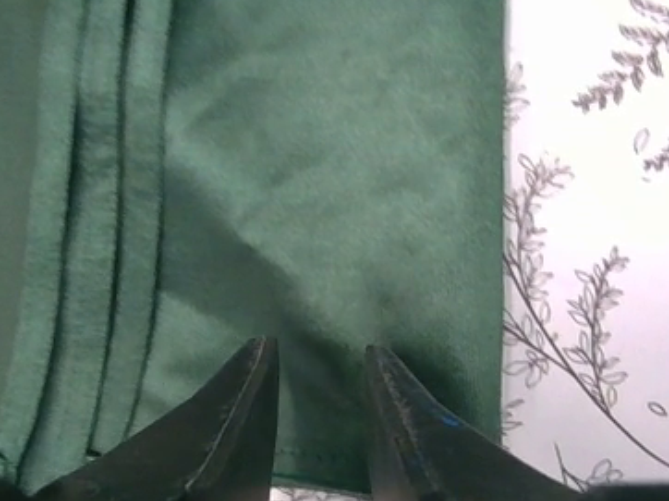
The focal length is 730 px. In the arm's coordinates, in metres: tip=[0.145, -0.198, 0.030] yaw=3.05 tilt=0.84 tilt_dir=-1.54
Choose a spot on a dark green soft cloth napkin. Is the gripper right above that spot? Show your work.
Dark green soft cloth napkin: pixel (148, 89)
Spot straight below the gripper: (326, 350)
Error right in the image ~ -0.040 m
Error up in the image ~ 0.058 m
Image right, in the arm's axes = (cos(yaw), sin(yaw)) = (cos(3.05), sin(3.05)) = (-0.996, 0.091)
Image up, in the arm's axes = (-sin(yaw), cos(yaw)) = (-0.091, -0.996)
Move = error right * image right + error up * image up = -0.040 * (-0.996, 0.091) + 0.058 * (-0.091, -0.996) = (0.035, -0.061) m
New position = tip + move = (0.145, -0.198) + (0.035, -0.061) = (0.180, -0.259) m
Length of the move = sqrt(0.035**2 + (-0.061)**2) = 0.070 m
Lined up (within 0.02 m)? 0.070 >= 0.02, so no
